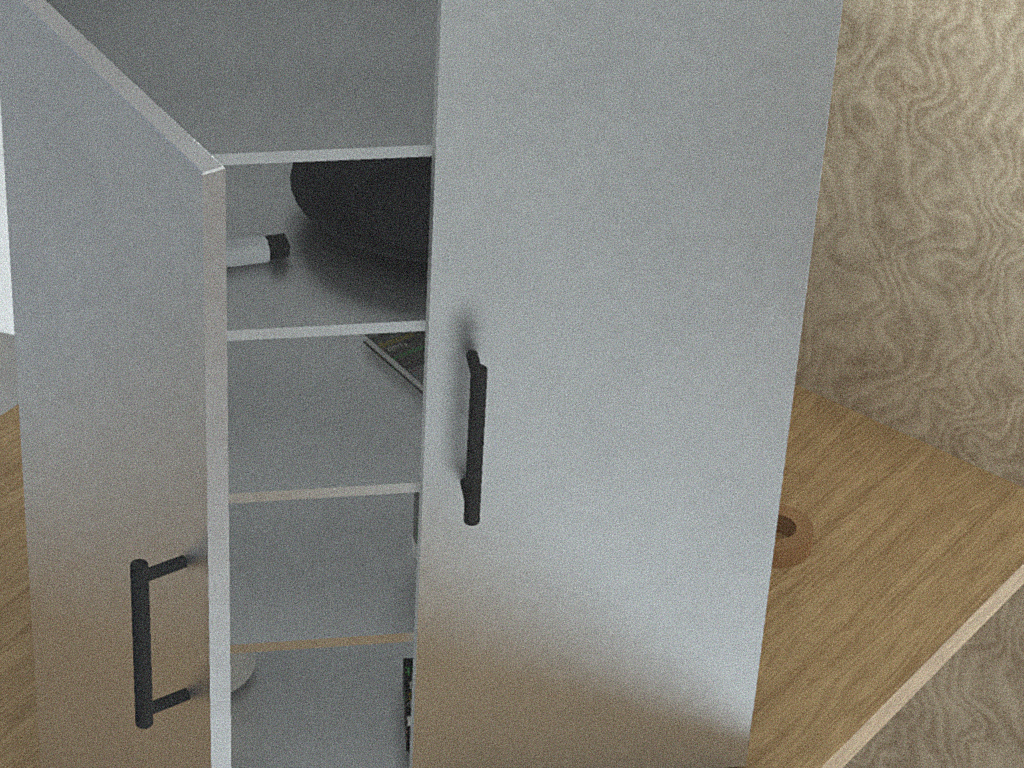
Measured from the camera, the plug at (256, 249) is 6.6 ft away.
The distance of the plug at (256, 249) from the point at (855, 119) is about 2.1 ft.
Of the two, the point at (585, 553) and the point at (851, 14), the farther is the point at (851, 14).
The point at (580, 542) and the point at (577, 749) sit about 0.6 ft from each other.
